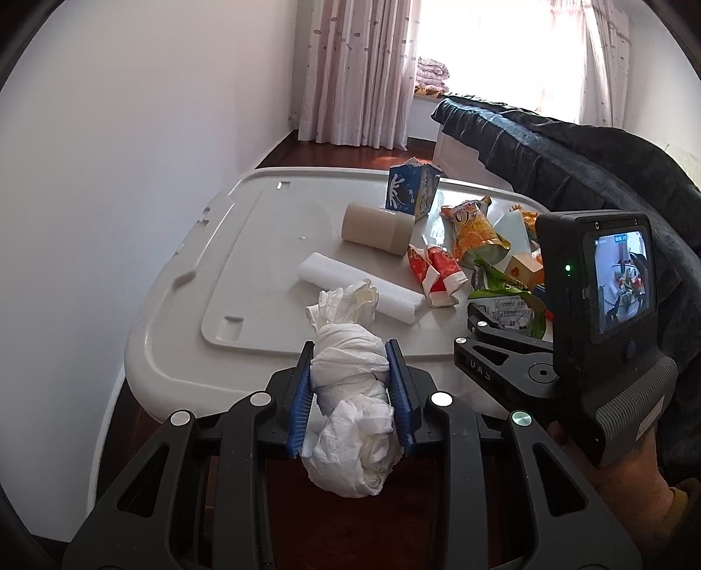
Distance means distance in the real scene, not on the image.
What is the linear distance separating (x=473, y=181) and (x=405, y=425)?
3.604 feet

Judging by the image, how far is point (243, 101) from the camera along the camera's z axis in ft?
2.805

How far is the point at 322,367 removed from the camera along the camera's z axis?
0.097m

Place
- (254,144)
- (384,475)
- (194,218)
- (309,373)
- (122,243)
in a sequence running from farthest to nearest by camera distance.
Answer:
(254,144) > (194,218) > (122,243) > (309,373) > (384,475)

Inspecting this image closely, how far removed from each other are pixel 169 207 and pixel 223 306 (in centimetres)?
53.0

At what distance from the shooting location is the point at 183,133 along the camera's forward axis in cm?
53.7

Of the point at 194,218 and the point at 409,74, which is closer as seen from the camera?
the point at 194,218

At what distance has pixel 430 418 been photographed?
0.072 meters

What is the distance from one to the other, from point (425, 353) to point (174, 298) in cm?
24.1

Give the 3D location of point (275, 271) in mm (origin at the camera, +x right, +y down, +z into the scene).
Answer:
(-79, -14, 267)

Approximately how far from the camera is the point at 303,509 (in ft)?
0.962

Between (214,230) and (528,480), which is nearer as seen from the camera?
(528,480)

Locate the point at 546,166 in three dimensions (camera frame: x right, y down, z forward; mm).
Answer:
(464, -284, 474)

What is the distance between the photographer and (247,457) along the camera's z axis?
0.169ft

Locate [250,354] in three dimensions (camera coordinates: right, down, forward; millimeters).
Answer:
(-80, 54, 196)

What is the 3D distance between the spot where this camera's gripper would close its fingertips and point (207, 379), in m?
0.122

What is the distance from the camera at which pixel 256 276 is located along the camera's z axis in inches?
10.20

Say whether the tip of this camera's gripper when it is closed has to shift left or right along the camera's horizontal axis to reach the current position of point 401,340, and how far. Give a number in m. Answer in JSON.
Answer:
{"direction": "right", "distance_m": 0.040}

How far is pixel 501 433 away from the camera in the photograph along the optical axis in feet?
0.209

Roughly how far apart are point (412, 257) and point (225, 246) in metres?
0.212

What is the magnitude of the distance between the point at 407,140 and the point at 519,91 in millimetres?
1451

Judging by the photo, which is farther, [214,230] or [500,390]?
[214,230]

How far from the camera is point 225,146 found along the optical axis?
80.9 centimetres

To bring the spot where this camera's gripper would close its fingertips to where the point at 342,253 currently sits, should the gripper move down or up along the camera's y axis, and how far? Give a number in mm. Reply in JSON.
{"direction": "up", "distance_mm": 70}

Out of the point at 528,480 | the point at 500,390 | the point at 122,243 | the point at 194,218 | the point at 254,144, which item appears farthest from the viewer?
the point at 254,144

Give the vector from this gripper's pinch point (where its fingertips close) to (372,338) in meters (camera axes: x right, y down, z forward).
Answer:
(0.008, -0.014, -0.026)

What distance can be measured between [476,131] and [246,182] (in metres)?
0.830
